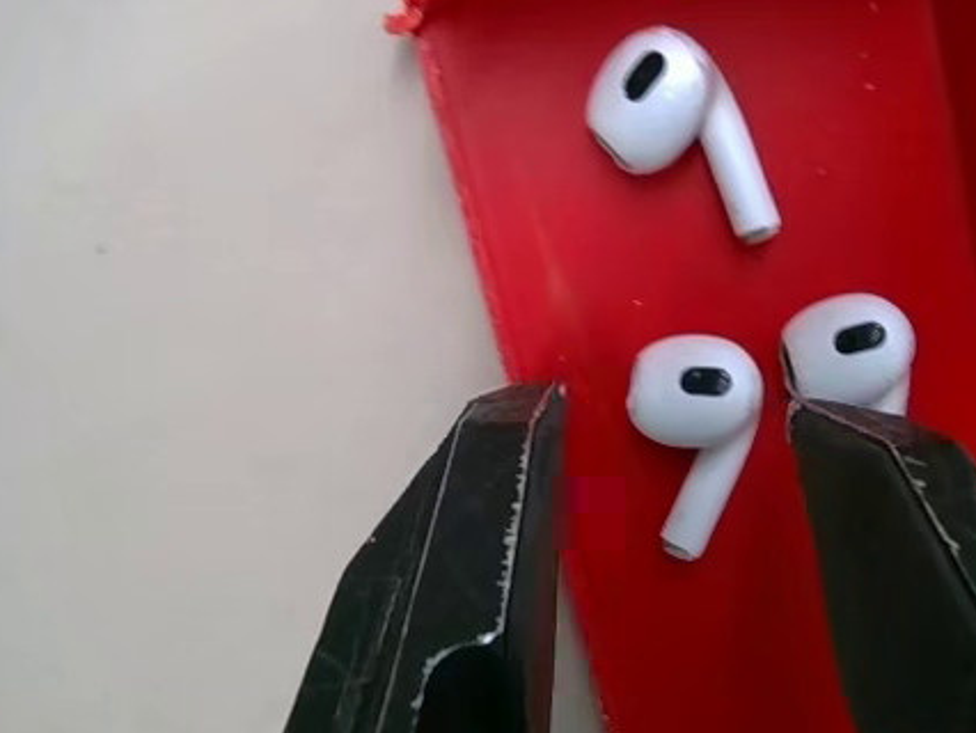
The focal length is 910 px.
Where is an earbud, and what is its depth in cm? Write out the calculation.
Position in the image: (658, 97)
Edges: (615, 50), (766, 239)
Span in pixels = √((766 − 615)² + (239 − 50)²) = 242 px
True span ≈ 3.2 cm
Depth = focal length × true span / span in pixels = 910 × 3.2 / 242 = 12.0 cm
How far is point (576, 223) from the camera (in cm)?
12.3
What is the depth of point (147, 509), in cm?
12.3
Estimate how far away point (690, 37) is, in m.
0.113
